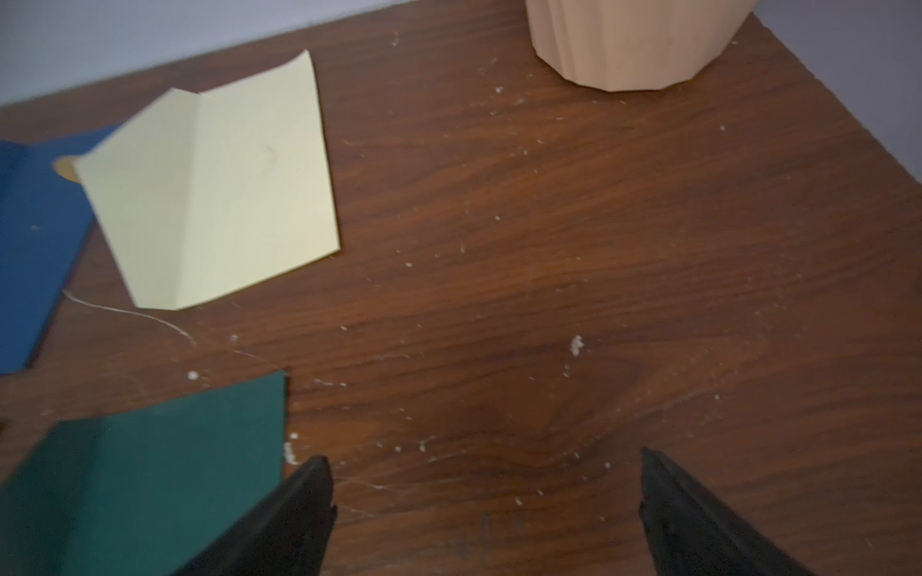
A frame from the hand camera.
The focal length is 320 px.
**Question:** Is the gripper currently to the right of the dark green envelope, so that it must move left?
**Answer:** yes

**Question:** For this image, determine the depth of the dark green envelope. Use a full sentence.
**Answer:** The dark green envelope appears at a camera distance of 7.1 in.

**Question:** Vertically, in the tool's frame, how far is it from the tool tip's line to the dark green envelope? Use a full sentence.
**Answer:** The gripper's vertical error to the dark green envelope, expressed in its own frame, is 3.4 in down.

